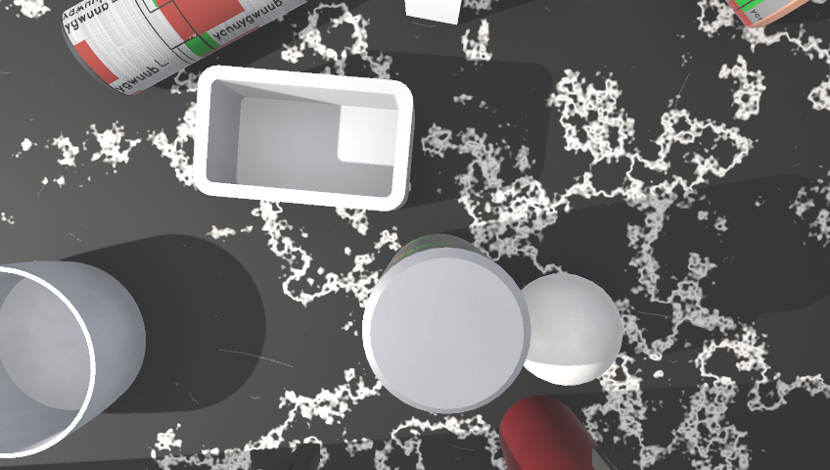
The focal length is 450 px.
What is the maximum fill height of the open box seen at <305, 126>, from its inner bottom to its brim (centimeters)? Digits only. 4.0
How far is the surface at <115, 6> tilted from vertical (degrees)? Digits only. 84
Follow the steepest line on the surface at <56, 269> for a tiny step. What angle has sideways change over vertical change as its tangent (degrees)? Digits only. 2
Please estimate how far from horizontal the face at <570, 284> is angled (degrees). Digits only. 65
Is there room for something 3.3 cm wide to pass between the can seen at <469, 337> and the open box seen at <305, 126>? no
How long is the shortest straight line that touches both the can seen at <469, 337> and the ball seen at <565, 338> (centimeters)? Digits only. 0.6
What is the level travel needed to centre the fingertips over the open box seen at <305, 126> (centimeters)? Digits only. 12.5
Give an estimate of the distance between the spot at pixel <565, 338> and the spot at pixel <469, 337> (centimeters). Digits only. 7.3
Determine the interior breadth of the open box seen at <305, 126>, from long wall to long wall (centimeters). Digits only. 5.7
